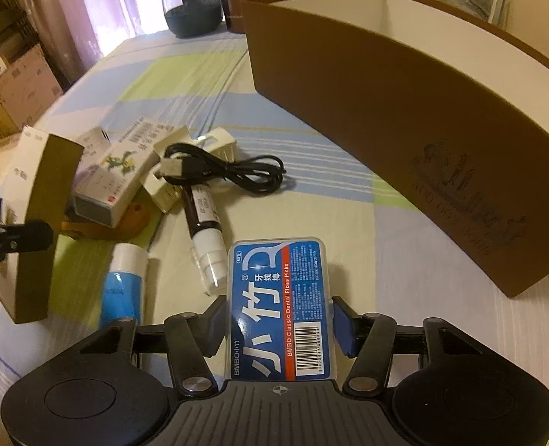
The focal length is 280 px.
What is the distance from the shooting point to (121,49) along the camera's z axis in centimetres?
51.0

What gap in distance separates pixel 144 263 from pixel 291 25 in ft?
0.710

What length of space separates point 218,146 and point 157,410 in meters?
0.207

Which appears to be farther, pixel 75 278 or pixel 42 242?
pixel 75 278

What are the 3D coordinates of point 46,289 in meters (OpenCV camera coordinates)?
(-0.182, 0.050, 0.167)

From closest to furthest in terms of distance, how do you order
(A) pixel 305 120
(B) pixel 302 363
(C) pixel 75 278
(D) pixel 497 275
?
(B) pixel 302 363 < (D) pixel 497 275 < (C) pixel 75 278 < (A) pixel 305 120

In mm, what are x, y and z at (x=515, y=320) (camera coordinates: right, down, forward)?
(177, 69, 143)

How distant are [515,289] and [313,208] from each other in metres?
0.168

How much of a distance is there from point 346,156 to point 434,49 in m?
0.249

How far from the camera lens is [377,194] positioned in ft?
0.708

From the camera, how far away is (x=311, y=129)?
0.871 feet

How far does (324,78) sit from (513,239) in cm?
18.1

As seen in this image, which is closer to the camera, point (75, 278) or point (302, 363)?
point (302, 363)

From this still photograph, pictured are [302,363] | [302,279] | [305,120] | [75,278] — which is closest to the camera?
[302,363]

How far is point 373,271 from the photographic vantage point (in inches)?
7.12

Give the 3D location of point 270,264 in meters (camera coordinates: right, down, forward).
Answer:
(-0.002, 0.020, 0.136)

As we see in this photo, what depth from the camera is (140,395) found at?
0.158 feet

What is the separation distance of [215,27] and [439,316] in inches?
23.96

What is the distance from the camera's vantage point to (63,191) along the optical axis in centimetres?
15.9

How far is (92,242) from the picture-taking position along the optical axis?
8.49 inches

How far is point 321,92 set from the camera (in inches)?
8.65

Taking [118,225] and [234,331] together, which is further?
[118,225]

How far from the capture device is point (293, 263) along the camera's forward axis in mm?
135
